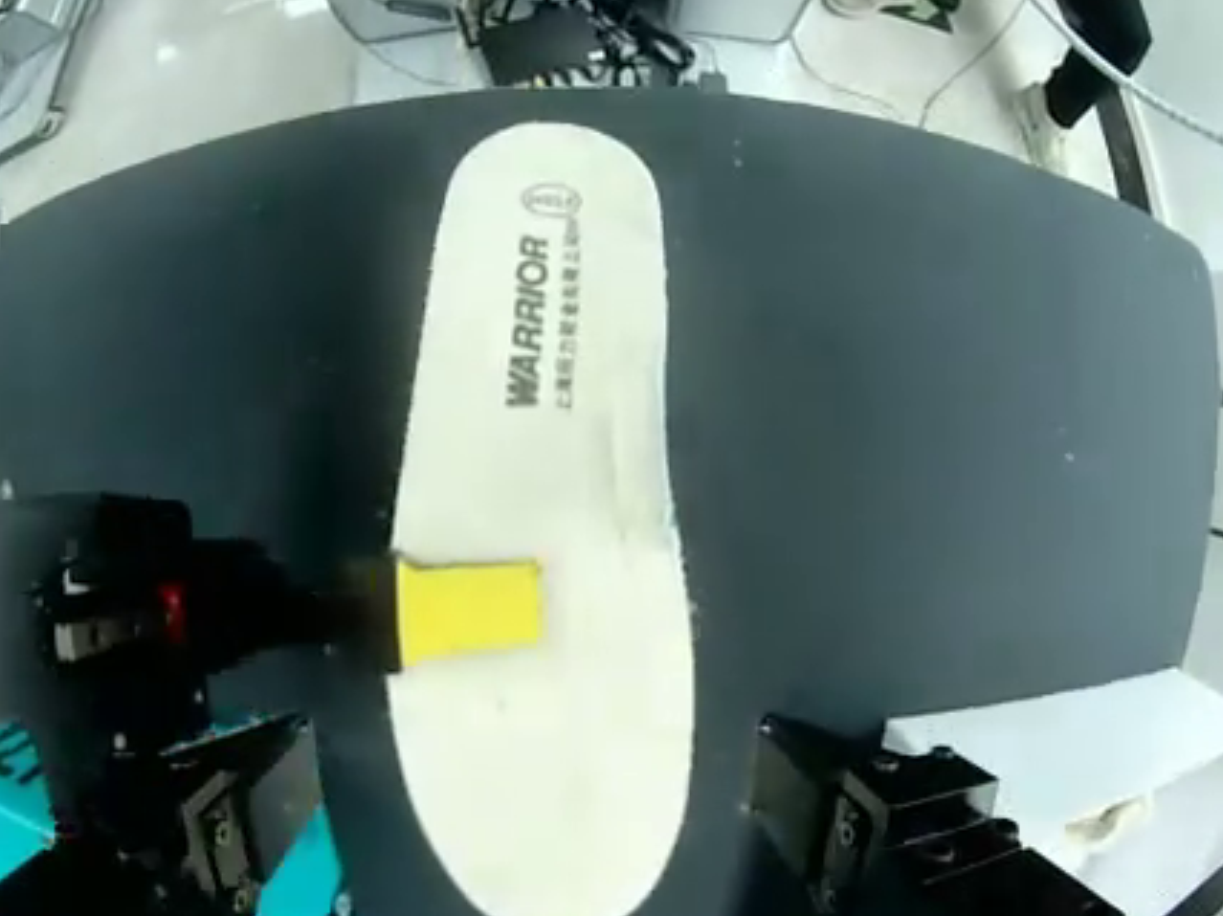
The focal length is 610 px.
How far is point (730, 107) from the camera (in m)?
0.280
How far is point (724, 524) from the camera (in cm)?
32.6
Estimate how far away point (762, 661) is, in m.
0.339
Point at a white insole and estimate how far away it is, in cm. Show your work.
Position in the image: (549, 756)
Edges: (394, 529), (676, 529)
Apparent size = 676 - 394 = 282 px
Physical size ≈ 7.4 cm
Distance from the camera = focal length * physical size / apparent size = 610 * 7.4 / 282 = 16.0 cm
